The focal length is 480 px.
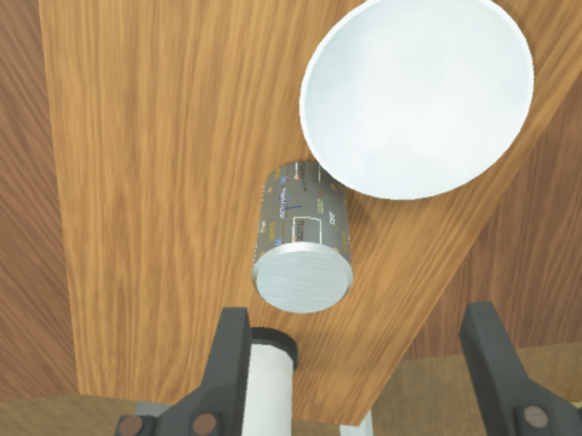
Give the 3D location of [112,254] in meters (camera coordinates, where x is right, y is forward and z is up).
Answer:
(-0.177, 0.493, -0.037)

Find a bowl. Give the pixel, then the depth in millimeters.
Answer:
[416,95], 367 millimeters

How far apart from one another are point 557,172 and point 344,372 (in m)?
0.353

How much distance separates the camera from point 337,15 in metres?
0.336

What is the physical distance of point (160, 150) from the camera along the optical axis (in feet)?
1.354

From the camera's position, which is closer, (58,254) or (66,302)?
(58,254)

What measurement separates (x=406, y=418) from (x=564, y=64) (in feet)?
6.241

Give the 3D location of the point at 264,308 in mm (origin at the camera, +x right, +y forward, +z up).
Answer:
(-28, 539, -100)

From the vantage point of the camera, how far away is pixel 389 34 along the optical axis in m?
0.338

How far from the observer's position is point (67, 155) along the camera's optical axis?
42.0 centimetres

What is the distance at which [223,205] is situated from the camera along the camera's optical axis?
448 mm

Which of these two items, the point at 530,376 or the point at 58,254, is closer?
the point at 58,254

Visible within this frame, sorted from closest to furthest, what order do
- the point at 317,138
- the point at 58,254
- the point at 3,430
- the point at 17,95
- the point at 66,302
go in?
1. the point at 317,138
2. the point at 17,95
3. the point at 58,254
4. the point at 66,302
5. the point at 3,430

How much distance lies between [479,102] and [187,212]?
269 millimetres

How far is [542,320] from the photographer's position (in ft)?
1.774

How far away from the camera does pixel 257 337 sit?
549mm

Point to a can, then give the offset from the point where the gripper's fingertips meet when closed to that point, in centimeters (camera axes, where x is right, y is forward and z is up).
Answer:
(302,240), offset (-1.0, 20.2, 1.3)

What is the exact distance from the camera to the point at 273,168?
42.0 centimetres

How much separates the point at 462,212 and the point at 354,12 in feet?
0.765
